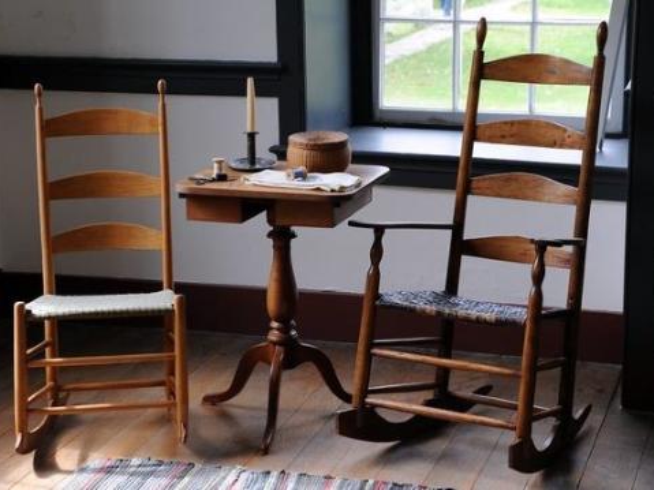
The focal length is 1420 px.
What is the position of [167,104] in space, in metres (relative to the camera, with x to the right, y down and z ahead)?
(-0.58, -0.51, 5.19)

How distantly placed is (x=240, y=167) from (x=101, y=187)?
47 centimetres

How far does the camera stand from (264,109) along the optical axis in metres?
5.10

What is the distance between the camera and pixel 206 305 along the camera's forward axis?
5317 mm

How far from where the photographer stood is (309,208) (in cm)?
407

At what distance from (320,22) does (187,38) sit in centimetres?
48

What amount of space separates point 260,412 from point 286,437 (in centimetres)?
22

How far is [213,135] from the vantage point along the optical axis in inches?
203

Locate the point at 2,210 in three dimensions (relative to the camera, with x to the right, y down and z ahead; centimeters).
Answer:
(-125, -13, 546)

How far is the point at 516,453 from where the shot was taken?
3960 mm

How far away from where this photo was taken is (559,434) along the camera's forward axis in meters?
4.19

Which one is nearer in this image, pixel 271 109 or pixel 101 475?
pixel 101 475

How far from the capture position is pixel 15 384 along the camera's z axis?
4.11 meters

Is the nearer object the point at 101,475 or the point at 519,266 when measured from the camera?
the point at 101,475

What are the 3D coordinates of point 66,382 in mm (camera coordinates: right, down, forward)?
(-884, 467, 4801)

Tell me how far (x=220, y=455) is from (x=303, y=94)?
56.8 inches

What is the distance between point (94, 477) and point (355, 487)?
0.74m

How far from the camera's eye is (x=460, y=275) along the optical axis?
5.03 m

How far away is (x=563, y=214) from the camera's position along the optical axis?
191 inches

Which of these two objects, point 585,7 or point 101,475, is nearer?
point 101,475

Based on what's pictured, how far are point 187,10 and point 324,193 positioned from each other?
138 cm
